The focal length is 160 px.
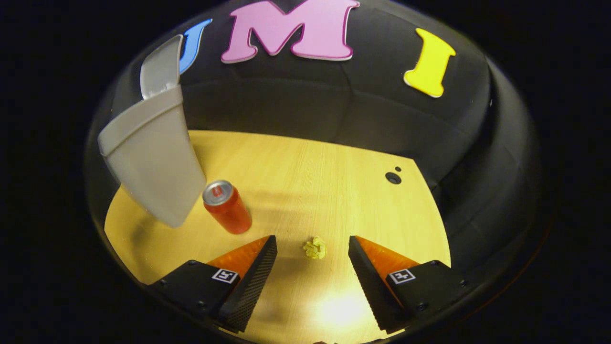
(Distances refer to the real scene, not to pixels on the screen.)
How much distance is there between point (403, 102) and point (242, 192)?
0.533 m

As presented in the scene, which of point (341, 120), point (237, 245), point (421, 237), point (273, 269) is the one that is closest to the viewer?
point (273, 269)

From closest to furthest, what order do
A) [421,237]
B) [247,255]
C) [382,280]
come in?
1. [382,280]
2. [247,255]
3. [421,237]

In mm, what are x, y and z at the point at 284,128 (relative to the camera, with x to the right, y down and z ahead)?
(-79, -189, 507)

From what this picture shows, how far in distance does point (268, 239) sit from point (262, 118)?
46.4cm

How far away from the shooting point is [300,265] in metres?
0.214

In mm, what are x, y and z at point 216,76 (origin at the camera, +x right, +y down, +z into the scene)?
(-285, -357, 316)

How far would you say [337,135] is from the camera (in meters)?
0.506

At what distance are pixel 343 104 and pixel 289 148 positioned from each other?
0.229m

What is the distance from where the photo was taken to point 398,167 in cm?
44.4

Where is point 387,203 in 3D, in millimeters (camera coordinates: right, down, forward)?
(197, 76, 330)

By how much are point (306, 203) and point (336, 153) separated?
0.237 metres

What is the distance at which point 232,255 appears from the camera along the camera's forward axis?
0.320ft

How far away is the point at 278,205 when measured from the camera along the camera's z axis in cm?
30.7

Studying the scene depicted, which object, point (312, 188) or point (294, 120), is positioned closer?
point (312, 188)

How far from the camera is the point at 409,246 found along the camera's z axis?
0.240m

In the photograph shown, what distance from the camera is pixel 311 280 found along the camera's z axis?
19.3 centimetres

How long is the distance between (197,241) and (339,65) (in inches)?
22.16

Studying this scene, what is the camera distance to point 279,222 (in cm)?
27.8

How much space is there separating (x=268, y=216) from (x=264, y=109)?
0.377 metres

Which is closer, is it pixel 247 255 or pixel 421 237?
pixel 247 255

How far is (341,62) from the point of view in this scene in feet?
0.917

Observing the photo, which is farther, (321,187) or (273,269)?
(321,187)
